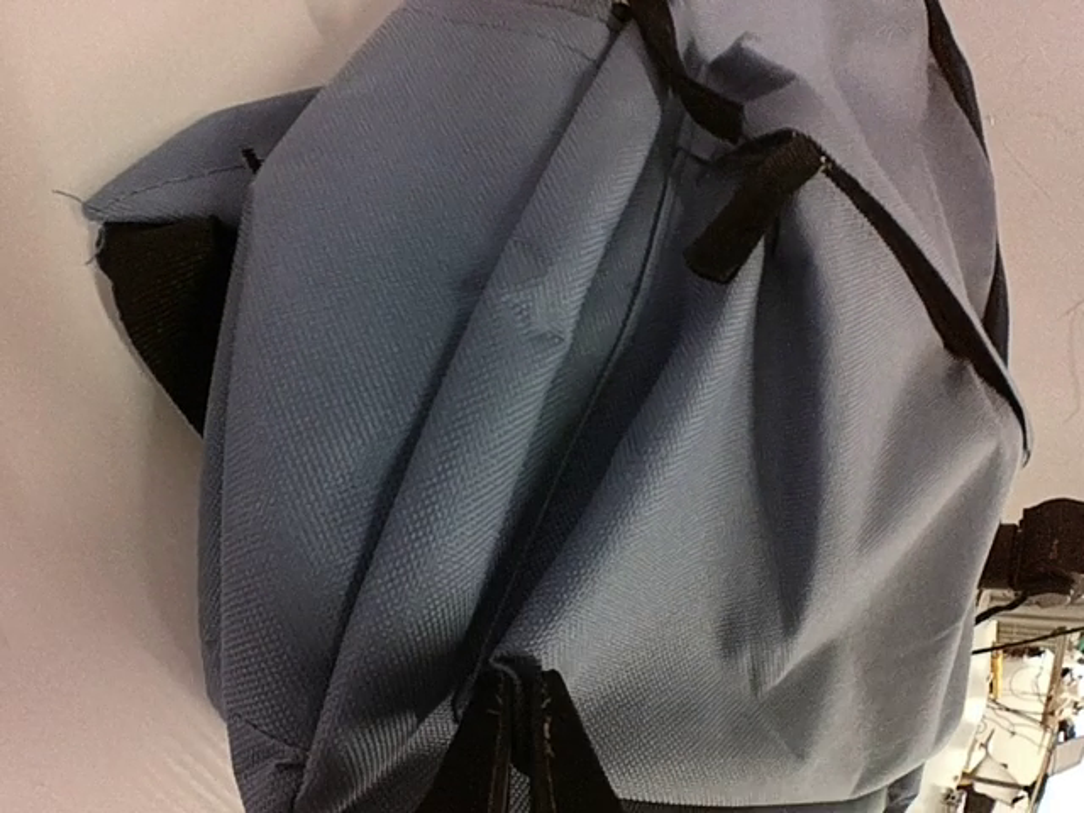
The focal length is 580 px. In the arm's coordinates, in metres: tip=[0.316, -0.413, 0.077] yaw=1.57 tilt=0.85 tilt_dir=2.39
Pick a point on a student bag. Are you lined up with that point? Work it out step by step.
Student bag: pixel (678, 439)
Going straight down, the gripper lands at: (378, 611)
Gap right in the image ~ 0.023 m
Gap up in the image ~ 0.044 m
Image right, in the arm's axes = (cos(yaw), sin(yaw)) = (cos(1.57), sin(1.57)) = (0.001, 1.000)
Image up, in the arm's axes = (-sin(yaw), cos(yaw)) = (-1.000, 0.001)
Move = gap right * image right + gap up * image up = 0.023 * (0.001, 1.000) + 0.044 * (-1.000, 0.001) = (-0.044, 0.023) m
Target = tip + move = (0.316, -0.413) + (-0.044, 0.023) = (0.272, -0.390) m
Length of the move = sqrt((-0.044)**2 + 0.023**2) = 0.050 m
Lined up (within 0.02 m)? 0.050 >= 0.02, so no
